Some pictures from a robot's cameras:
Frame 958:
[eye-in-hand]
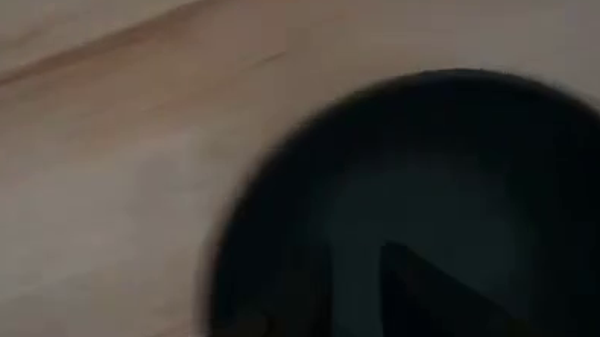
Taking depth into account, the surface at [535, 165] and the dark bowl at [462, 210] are 3.4 centimetres apart.
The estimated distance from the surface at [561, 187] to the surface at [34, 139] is 21.7 centimetres.
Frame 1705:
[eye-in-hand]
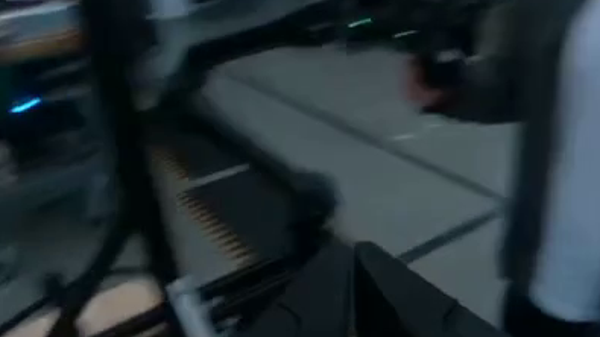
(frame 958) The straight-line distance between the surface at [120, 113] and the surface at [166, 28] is 4.1 centimetres.
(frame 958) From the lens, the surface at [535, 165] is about 18.9 centimetres away.
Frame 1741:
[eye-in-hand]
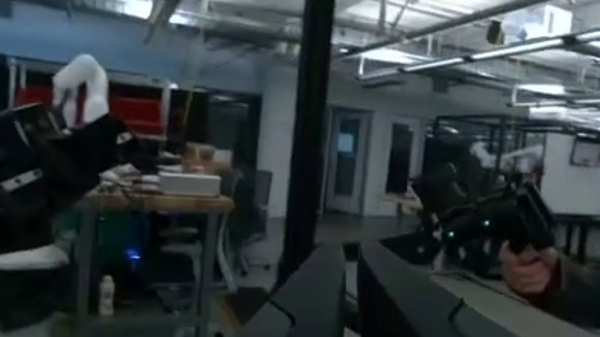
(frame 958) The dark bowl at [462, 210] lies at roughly 20.6 centimetres from the camera.
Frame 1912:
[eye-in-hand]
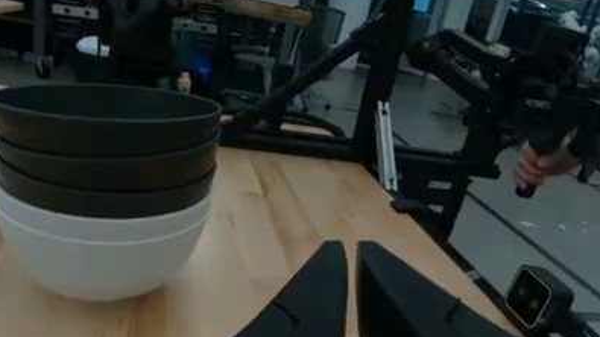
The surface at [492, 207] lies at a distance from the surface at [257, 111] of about 243.9 centimetres.
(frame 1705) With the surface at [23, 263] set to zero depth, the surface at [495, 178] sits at 44.3 centimetres.
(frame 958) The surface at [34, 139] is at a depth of 21.3 centimetres.
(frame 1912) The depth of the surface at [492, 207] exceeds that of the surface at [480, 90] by 222.4 centimetres.
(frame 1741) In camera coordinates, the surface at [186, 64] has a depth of 520.2 centimetres.
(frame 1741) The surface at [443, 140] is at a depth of 542.0 centimetres.
